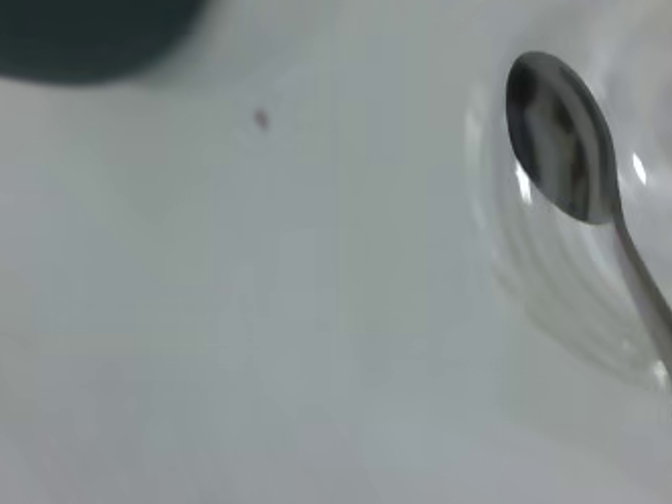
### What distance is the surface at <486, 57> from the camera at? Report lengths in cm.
about 27.4 centimetres

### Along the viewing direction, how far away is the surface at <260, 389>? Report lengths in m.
about 0.341 metres

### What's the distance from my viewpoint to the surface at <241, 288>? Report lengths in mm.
about 344 millimetres

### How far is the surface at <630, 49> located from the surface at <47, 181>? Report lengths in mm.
about 232 millimetres

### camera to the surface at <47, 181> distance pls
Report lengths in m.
about 0.418 metres

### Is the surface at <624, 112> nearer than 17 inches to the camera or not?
yes

